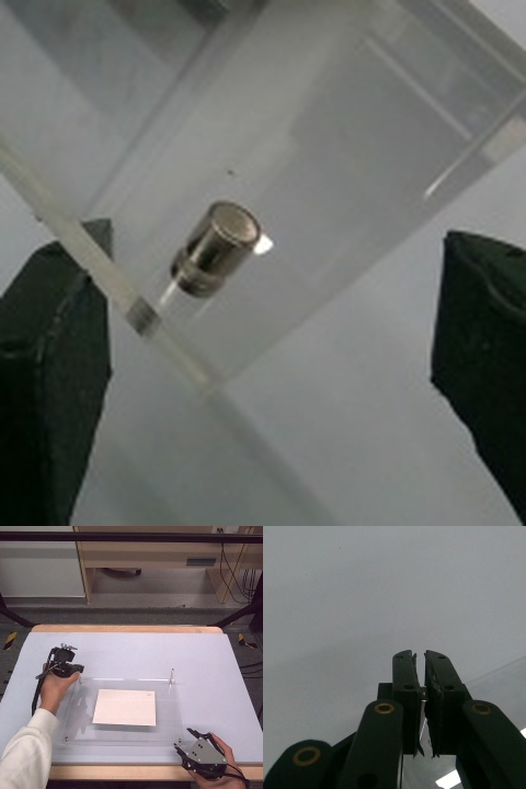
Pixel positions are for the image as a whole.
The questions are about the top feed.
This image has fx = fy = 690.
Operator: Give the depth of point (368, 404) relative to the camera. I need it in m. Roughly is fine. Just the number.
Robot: 0.16
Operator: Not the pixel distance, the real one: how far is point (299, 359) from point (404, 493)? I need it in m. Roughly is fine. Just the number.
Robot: 0.04
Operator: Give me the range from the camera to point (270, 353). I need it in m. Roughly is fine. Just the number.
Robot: 0.16
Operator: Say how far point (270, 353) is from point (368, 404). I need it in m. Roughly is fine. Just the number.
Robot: 0.03
